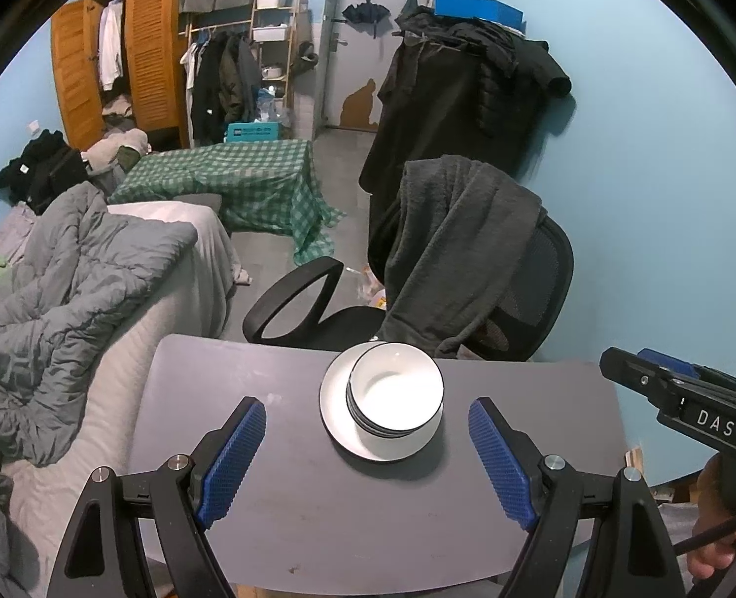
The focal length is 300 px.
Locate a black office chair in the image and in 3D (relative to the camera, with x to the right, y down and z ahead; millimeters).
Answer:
(540, 281), at (333, -38, 518)

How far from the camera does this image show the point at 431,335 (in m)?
0.702

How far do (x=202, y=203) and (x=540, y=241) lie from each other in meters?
1.373

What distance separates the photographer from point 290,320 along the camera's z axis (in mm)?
1253

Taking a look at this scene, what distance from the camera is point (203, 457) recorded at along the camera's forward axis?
77 mm

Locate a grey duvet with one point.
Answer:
(71, 292)

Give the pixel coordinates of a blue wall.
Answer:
(663,183)

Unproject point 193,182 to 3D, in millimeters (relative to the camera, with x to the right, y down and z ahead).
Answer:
(-846, -587, 1227)

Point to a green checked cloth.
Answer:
(249, 183)

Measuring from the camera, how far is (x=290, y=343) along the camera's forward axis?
2.268 feet

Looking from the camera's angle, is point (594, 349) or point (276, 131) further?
point (276, 131)

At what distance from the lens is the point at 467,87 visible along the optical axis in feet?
2.309

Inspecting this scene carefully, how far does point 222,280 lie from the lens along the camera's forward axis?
1.166m

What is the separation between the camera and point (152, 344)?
2.219ft

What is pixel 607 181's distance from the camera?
53.6 cm

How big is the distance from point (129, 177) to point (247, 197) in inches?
30.55

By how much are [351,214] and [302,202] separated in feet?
1.397

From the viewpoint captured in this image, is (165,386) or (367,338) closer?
(165,386)

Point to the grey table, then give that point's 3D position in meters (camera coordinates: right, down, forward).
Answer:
[269, 503], at (-0.129, 0.264, 0.314)

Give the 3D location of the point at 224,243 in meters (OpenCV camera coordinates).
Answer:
(-0.617, -0.246, 1.190)

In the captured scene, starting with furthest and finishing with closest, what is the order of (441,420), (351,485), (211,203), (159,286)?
(211,203)
(159,286)
(441,420)
(351,485)

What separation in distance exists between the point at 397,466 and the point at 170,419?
33.8 centimetres
